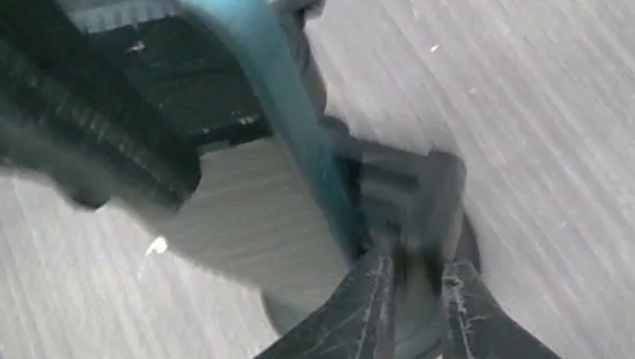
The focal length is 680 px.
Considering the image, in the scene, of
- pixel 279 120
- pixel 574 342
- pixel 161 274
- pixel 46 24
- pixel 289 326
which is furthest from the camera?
pixel 161 274

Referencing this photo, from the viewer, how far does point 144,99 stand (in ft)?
0.416

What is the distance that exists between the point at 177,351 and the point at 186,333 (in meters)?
0.010

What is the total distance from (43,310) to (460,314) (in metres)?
0.337

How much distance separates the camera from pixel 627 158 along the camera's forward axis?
344 mm

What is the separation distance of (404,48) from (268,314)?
0.562 ft

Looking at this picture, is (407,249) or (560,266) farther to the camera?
(560,266)

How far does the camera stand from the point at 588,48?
1.225ft

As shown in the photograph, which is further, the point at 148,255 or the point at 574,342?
the point at 148,255

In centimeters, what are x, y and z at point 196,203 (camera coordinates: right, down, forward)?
(-2.5, 0.5, 15.2)

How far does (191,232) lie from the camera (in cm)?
16.8

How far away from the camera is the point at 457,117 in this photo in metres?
0.377

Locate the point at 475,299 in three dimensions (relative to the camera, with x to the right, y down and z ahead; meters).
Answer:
(0.027, 0.020, 0.112)

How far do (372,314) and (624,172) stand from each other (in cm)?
28.0

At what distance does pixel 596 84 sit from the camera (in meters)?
0.364

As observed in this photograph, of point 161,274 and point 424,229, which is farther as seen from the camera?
point 161,274

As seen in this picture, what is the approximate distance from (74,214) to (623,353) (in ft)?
1.006

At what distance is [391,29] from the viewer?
0.409m

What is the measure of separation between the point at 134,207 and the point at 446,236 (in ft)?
0.196

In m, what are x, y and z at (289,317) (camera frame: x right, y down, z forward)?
(-0.013, 0.069, 0.344)

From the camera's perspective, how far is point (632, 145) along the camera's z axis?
0.345m

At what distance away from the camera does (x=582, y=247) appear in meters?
0.332

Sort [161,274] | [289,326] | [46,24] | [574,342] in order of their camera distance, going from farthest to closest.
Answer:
[161,274], [289,326], [574,342], [46,24]
